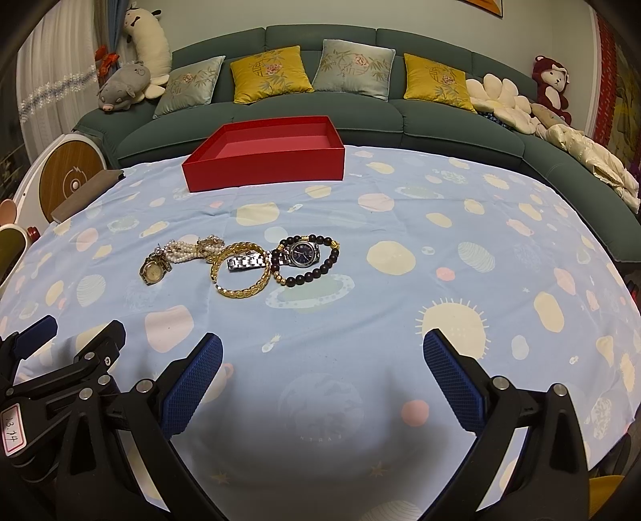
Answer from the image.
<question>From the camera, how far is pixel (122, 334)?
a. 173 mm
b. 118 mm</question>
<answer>b</answer>
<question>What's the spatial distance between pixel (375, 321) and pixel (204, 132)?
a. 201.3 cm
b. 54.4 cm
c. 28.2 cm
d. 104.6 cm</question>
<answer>d</answer>
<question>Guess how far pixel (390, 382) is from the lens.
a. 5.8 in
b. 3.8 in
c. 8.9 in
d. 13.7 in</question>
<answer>a</answer>
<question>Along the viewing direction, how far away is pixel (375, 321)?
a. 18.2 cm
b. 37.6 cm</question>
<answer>a</answer>
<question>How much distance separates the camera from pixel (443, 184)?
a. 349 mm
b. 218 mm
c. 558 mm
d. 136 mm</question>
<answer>a</answer>
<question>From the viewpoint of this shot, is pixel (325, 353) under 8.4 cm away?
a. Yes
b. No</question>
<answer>b</answer>
